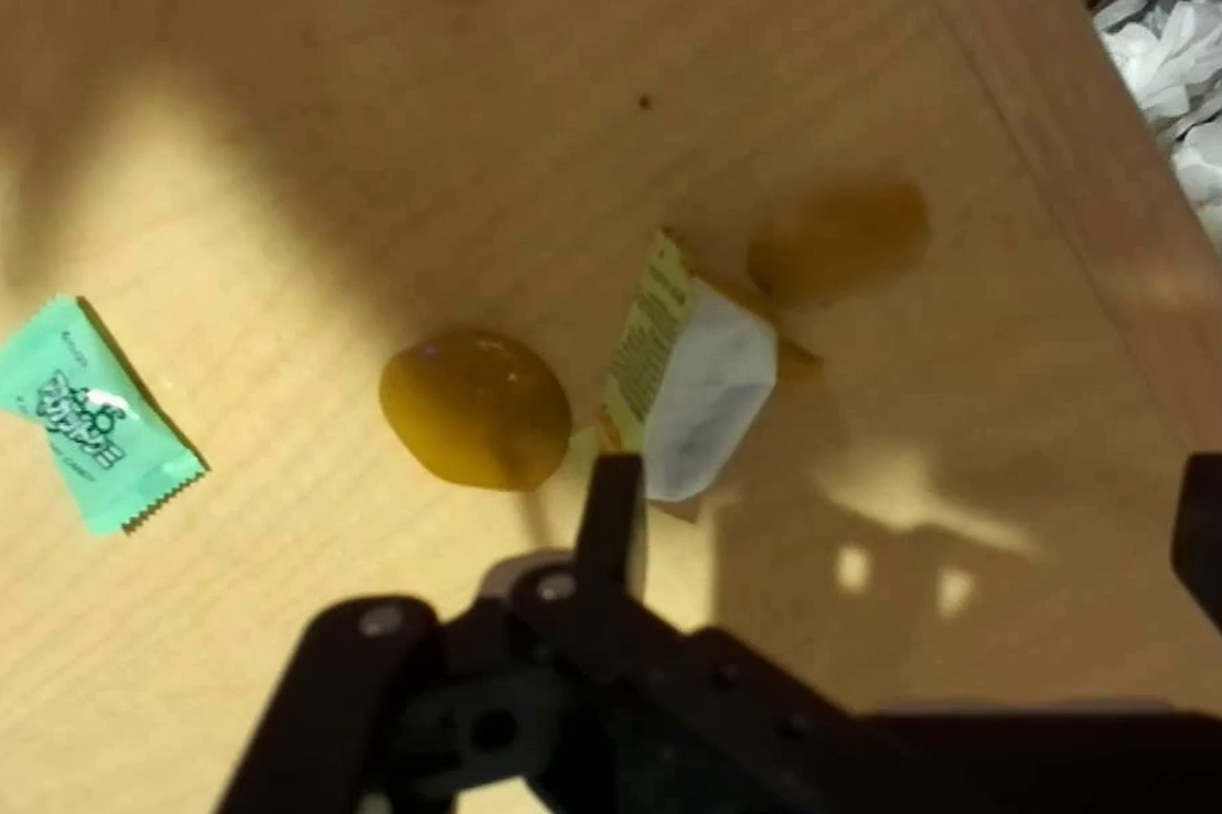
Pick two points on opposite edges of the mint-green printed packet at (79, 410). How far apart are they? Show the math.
Physical span ~ 5.9 cm
Edges: (17, 330), (157, 510)
Span in pixels = sqrt((157 - 17)**2 + (510 - 330)**2) = 228 px
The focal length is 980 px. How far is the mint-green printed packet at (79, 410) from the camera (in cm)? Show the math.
Distance = focal length * physical span / span in pixels = 980 * 5.9 / 228 = 25.4 cm
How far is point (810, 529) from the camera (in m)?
0.222
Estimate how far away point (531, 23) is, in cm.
21.5
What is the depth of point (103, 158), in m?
0.250
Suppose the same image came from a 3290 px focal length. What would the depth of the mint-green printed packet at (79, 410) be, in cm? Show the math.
Distance = focal length * physical span / span in pixels = 3290 * 5.9 / 228 = 85.1 cm
